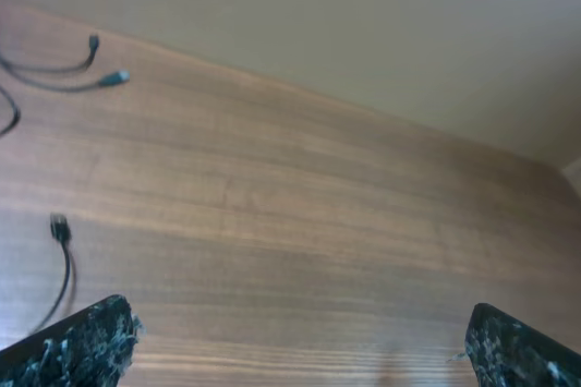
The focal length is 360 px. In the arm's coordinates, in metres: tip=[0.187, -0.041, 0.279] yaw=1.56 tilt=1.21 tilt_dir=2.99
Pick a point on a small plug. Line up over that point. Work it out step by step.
Small plug: pixel (60, 229)
Where the gripper would land: below the picture
Gap right in the picture ~ -0.164 m
Gap up in the picture ~ 0.175 m
Picture right, in the arm's axes = (cos(yaw), sin(yaw)) = (cos(1.56), sin(1.56)) = (0.011, 1.000)
Picture up, in the arm's axes = (-sin(yaw), cos(yaw)) = (-1.000, 0.011)
Move = gap right * picture right + gap up * picture up = -0.164 * (0.011, 1.000) + 0.175 * (-1.000, 0.011) = (-0.177, -0.162) m
Goal = tip + move = (0.187, -0.041) + (-0.177, -0.162) = (0.010, -0.203) m
Length of the move = sqrt((-0.177)**2 + (-0.162)**2) = 0.240 m
Lined up to begin with (within 0.02 m)? 0.240 >= 0.02, so no
